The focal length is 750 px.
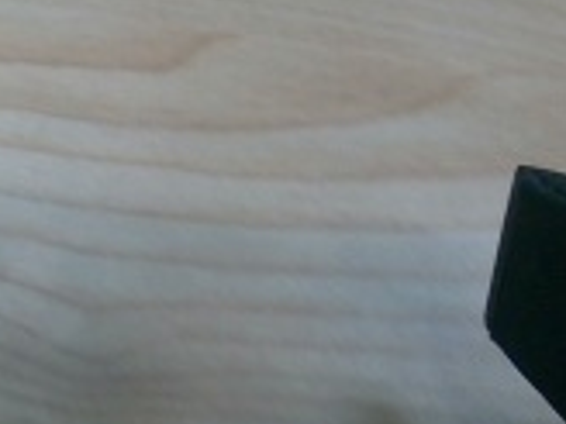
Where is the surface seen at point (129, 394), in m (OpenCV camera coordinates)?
(-0.024, 0.029, 0.117)

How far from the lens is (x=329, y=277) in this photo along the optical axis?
133mm

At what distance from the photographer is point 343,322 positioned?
0.425 ft

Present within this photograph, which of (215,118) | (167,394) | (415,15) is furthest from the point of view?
(415,15)

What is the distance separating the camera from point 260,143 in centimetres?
14.6

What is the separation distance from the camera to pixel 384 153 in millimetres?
149

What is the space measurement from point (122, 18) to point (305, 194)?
57 millimetres

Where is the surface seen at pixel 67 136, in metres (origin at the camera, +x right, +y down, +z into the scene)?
(-0.042, -0.015, 0.140)

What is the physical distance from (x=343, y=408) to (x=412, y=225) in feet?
0.120

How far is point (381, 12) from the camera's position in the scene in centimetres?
16.9

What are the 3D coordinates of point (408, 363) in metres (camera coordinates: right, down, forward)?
(0.019, 0.024, 0.128)

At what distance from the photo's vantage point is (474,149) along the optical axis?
0.499ft

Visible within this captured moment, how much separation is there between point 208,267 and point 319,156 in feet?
0.105

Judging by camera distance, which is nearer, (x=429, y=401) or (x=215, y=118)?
(x=429, y=401)

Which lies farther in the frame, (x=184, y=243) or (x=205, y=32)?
(x=205, y=32)

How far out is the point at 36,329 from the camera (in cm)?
11.9

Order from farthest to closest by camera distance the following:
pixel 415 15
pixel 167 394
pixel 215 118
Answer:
pixel 415 15 > pixel 215 118 > pixel 167 394

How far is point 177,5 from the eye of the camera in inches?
6.38

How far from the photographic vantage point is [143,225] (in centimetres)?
13.3

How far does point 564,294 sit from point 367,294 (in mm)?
44

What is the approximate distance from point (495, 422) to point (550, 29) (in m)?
0.089

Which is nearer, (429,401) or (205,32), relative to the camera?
(429,401)
